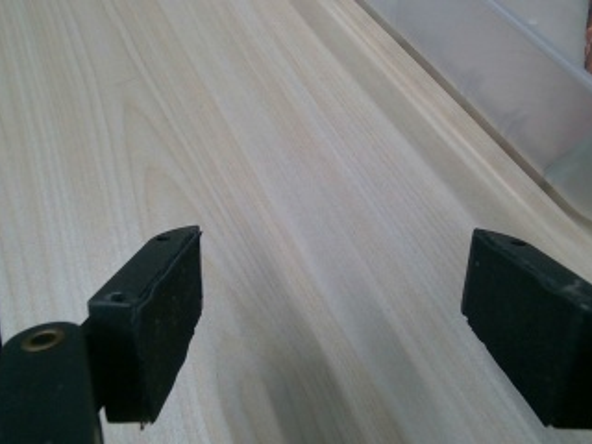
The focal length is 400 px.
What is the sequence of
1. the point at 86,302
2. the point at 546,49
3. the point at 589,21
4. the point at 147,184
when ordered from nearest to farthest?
the point at 546,49 → the point at 86,302 → the point at 147,184 → the point at 589,21

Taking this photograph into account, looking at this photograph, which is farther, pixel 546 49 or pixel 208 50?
pixel 208 50

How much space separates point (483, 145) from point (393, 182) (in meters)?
0.043

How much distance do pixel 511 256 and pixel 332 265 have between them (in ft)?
0.237

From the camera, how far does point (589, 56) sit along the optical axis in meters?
0.178

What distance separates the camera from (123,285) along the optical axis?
2.75 inches

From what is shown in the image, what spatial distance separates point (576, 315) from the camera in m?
0.066

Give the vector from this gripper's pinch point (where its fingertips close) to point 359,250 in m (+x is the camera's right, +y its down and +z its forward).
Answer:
(0.016, 0.002, 0.037)

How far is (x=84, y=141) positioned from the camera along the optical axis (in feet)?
0.596

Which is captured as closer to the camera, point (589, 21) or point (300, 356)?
point (300, 356)

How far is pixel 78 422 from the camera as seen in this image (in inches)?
1.90

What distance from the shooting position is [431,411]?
12.4 centimetres

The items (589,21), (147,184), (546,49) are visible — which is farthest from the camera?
(589,21)

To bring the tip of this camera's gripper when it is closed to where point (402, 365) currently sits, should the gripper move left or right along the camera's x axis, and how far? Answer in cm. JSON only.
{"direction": "right", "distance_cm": 2.7}

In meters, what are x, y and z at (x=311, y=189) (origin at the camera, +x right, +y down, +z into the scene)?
(0.006, -0.013, 0.163)

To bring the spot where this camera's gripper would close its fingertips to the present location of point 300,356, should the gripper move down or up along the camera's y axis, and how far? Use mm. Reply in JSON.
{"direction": "down", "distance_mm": 36}

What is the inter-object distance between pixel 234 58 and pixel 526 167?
14.3 centimetres

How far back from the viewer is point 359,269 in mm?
146

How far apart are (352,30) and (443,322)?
15.1cm

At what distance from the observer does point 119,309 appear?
0.064m

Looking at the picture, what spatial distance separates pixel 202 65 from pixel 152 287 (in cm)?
15.9

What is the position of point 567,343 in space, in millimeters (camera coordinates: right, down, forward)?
(46, 20, 67)

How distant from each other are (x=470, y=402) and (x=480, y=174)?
3.40 inches

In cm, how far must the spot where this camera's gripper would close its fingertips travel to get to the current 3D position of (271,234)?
4.6

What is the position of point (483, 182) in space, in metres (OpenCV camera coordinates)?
(0.075, -0.016, 0.160)

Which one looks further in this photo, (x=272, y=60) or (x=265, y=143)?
(x=272, y=60)

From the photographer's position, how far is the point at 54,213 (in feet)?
0.540
